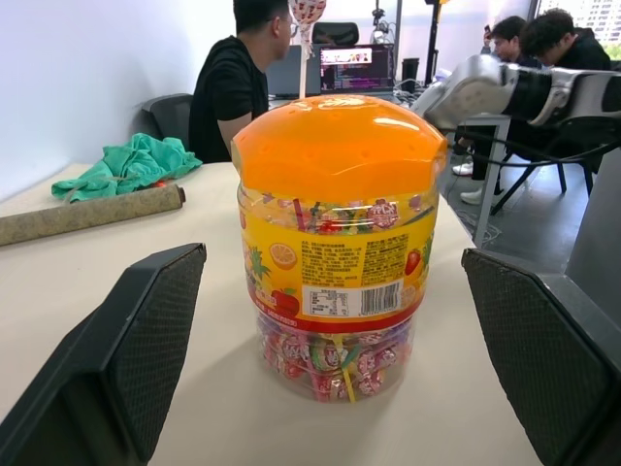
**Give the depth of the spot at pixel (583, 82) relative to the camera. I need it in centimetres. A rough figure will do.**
37 cm

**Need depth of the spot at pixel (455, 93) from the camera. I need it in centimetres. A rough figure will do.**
40 cm

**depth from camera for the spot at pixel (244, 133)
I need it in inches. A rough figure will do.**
9 in

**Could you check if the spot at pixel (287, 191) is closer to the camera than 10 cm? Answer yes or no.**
no

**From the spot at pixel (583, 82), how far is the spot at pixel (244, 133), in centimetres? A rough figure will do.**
36 cm

